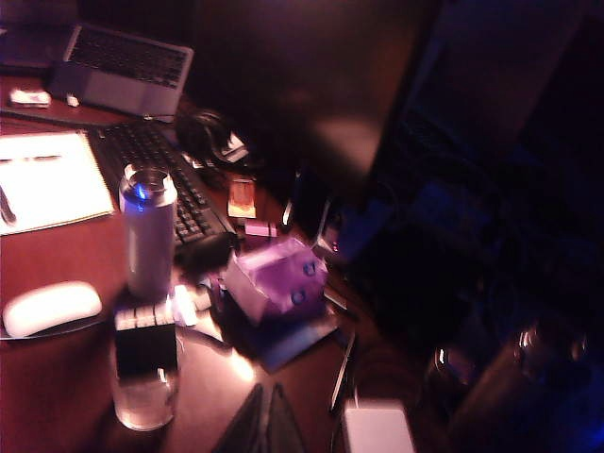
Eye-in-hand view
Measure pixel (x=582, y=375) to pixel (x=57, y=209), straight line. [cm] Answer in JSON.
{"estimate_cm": 80.1}
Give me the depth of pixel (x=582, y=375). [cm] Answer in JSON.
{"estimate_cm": 44.3}
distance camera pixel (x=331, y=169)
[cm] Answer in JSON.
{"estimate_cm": 75.5}
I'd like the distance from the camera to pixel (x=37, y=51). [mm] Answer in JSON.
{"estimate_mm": 1135}
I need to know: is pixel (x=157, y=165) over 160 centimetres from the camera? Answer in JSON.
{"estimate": false}
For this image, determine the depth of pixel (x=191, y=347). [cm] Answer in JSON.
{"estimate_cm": 59.7}
